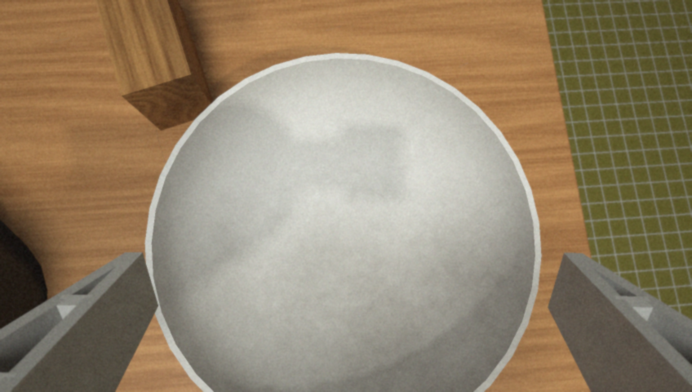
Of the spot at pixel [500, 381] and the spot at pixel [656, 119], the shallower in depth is the spot at pixel [500, 381].
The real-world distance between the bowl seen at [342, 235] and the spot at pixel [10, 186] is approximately twenty-one centimetres.
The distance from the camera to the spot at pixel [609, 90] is one hundred four centimetres.
